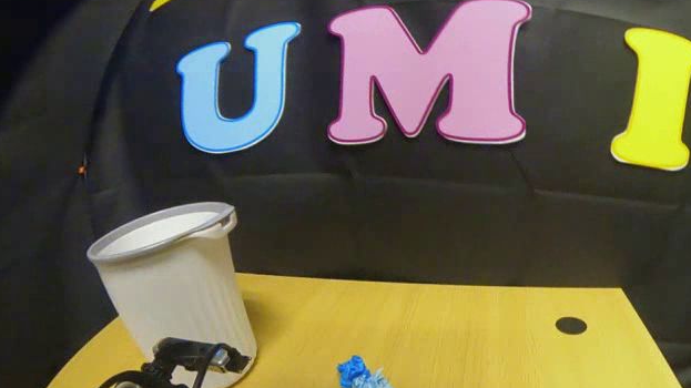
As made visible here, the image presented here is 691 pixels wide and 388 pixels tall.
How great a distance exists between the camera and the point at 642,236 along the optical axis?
467 millimetres

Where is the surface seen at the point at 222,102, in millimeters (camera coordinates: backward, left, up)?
(-719, 282, 227)

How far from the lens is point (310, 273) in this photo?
2.478 ft

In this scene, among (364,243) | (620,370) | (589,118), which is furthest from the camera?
(364,243)

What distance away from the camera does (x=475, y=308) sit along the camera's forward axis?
0.55 metres

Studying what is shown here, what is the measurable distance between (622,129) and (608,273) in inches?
12.41

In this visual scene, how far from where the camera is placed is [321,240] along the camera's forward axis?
71.6 cm

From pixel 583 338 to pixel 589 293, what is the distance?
16.2 centimetres

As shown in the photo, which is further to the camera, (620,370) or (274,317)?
(274,317)

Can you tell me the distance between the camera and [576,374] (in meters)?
0.34

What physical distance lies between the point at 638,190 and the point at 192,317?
717mm

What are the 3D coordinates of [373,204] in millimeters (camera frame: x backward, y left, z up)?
(-649, -51, -22)

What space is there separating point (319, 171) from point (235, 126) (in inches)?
8.92

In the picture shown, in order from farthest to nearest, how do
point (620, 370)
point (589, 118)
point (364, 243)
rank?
point (364, 243)
point (589, 118)
point (620, 370)

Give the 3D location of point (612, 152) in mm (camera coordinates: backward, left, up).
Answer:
(-462, -420, 101)

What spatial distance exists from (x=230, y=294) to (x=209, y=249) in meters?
0.08

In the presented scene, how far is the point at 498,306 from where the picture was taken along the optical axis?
54.4cm

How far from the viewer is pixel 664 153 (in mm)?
421

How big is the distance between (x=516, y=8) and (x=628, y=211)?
1.476 ft

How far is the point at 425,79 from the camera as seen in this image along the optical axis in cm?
55.0

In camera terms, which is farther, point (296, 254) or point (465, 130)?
point (296, 254)

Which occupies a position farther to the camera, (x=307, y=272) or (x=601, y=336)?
(x=307, y=272)

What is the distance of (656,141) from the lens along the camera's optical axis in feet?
1.39
